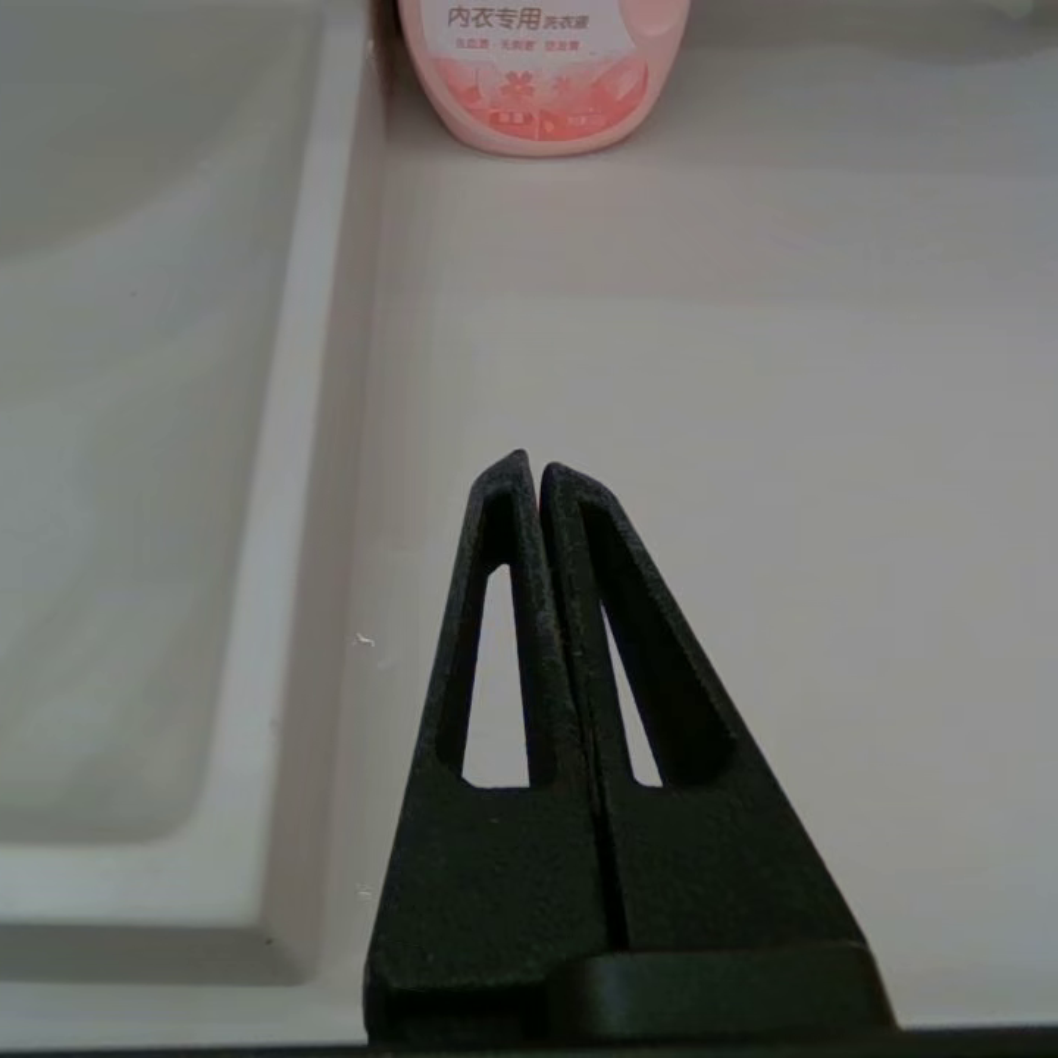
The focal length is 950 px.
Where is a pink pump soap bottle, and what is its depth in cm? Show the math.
Position in the image: (545, 74)
Edges: (419, 78), (666, 78)
Size in the image = 666 - 419 = 247 px
Physical size ≈ 9.5 cm
Distance from the camera = focal length · physical size / size in the image = 950 · 9.5 / 247 = 36.5 cm
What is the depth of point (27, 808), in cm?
29.2
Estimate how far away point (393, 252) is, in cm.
36.1
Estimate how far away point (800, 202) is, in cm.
37.4
